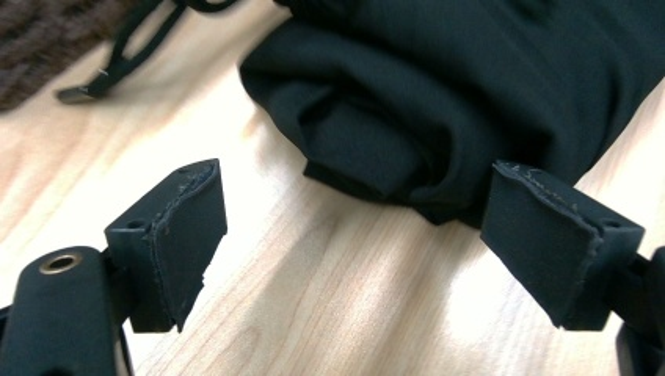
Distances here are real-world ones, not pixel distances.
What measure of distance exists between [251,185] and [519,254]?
0.101 meters

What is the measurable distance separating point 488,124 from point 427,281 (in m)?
0.062

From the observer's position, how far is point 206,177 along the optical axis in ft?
0.296

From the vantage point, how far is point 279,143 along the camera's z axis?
0.152m

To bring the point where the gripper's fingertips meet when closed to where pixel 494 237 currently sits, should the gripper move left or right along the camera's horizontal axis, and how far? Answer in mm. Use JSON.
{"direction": "right", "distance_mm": 36}

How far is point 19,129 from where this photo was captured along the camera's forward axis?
0.151m

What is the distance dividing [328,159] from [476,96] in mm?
49

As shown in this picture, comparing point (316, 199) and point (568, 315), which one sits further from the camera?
point (316, 199)

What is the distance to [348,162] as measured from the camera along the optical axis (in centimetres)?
11.3

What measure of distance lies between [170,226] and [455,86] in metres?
0.084

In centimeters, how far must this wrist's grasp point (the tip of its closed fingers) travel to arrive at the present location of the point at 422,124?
2.9

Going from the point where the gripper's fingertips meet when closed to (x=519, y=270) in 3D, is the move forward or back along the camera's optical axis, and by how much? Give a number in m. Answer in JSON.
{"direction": "back", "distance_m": 0.023}

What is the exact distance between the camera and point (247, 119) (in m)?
0.157

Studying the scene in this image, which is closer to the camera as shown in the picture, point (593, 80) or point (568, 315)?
point (568, 315)

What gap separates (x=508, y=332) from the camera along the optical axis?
0.395ft

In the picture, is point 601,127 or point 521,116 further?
point 601,127

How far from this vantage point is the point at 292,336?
11.9 cm

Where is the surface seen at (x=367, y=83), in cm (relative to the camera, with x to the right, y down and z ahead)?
(1.1, -3.1, 10.2)

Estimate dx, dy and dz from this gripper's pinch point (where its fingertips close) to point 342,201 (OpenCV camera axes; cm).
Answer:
(-0.6, 0.3, 3.0)

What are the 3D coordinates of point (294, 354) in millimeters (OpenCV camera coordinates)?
(-13, 57, 116)

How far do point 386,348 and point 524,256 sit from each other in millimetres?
58

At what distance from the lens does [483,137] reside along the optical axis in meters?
0.098

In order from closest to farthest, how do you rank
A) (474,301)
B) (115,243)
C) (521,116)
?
(115,243) < (521,116) < (474,301)

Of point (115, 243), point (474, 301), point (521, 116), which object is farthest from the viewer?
point (474, 301)

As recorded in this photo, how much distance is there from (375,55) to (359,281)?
0.259 feet

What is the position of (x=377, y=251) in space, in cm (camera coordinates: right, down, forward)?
(1.7, 2.5, 13.2)

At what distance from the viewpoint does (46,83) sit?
15.8 centimetres
